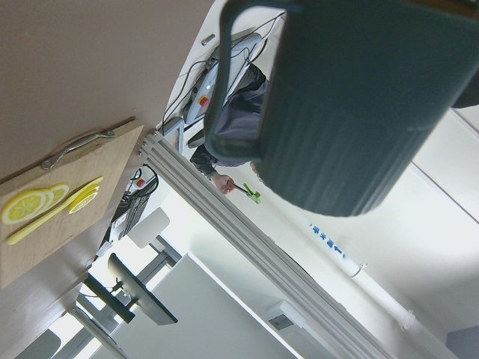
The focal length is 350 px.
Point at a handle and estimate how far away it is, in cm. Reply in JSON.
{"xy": [47, 164], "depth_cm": 44.4}
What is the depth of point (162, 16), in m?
0.413
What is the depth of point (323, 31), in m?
0.126
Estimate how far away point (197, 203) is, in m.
0.662
